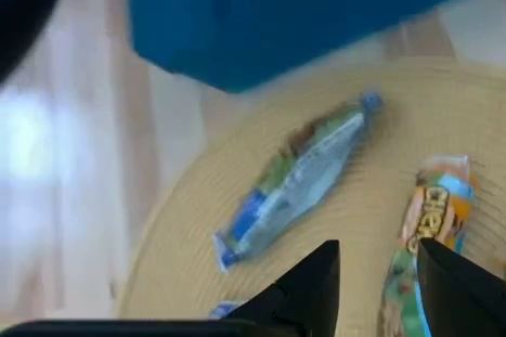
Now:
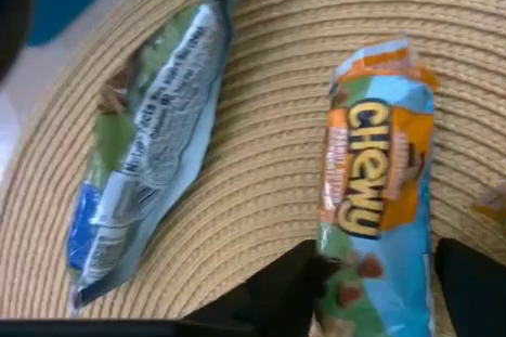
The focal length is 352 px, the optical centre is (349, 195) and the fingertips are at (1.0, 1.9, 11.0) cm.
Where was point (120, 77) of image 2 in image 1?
[299, 137]
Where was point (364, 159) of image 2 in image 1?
[429, 216]
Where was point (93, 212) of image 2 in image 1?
[257, 209]
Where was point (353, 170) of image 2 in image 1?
[422, 221]
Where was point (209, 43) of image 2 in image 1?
[354, 131]
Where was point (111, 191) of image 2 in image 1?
[270, 199]
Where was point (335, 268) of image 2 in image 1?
[400, 272]
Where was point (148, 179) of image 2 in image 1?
[290, 197]
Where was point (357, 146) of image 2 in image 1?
[426, 209]
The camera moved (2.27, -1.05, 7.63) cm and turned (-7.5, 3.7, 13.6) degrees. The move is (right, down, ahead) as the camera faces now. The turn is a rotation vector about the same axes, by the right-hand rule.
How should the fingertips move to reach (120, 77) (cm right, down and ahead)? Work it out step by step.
Same point in image 1: (299, 137)
Lens distortion: small
Without the rotation = (299, 137) rotated by (7.5, -3.7, -13.6) degrees = (256, 105)
Parallax in x = 256 − 120 = 136 px
Pixels from centre = 256 − 349 = -93 px
Depth = (focal length × move right − pixels from centre × move ahead) / parallax = (352 × 2.27 − (-93) × 7.63) / 136 = (799.04 − (-709.59)) / 136 = 1508.63 / 136 = 11.1 cm
Right of the camera = (x − centre x) × depth / focal length = (120 − 349) × 11.1 / 352 = -7.2 cm
Down from the camera = (y − centre y) × depth / focal length = (77 − 195) × 11.1 / 352 = -3.7 cm
From the fingertips = (right, down, depth) − fingertips = (-7.2, -3.7, 11.1) − (1.0, 1.9, 11.0) = (-8.2, -5.6, 0.1) cm
Between the fingers? no
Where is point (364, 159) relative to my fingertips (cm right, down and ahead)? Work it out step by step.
Same point in image 1: (429, 216)
Lens distortion: small
Without the rotation = (429, 216) rotated by (7.5, -3.7, -13.6) degrees = (403, 154)
Parallax in x = 403 − 364 = 39 px
Pixels from centre = 403 − 349 = 54 px
Depth = (focal length × move right − pixels from centre × move ahead) / parallax = (352 × 2.27 − 54 × 7.63) / 39 = (799.04 − 412.02) / 39 = 387.02 / 39 = 9.9 cm
Right of the camera = (x − centre x) × depth / focal length = (364 − 349) × 9.9 / 352 = 0.4 cm
Down from the camera = (y − centre y) × depth / focal length = (159 − 195) × 9.9 / 352 = -1.0 cm
From the fingertips = (right, down, depth) − fingertips = (0.4, -1.0, 9.9) − (1.0, 1.9, 11.0) = (-0.6, -2.9, -1.1) cm
Between the fingers? no
